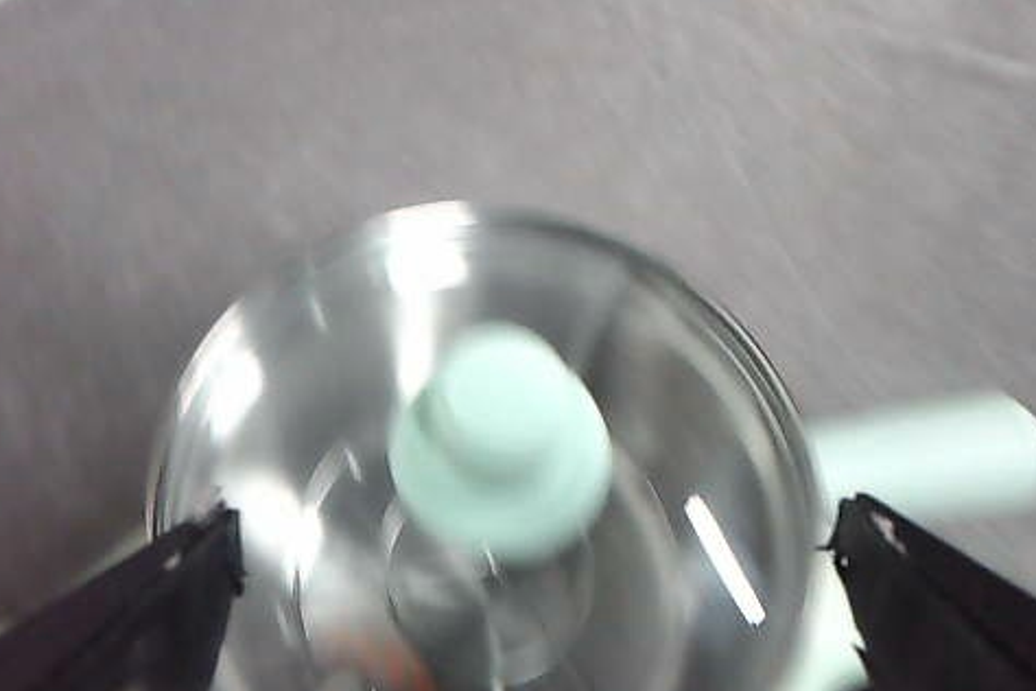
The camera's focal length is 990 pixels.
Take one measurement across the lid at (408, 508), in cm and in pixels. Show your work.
True size ≈ 15.5 cm
Endpoints: (149, 508), (809, 508)
Size in the image = 809 − 149 = 660 px
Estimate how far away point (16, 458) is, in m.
0.382
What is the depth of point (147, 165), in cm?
46.8
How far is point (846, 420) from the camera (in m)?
0.423
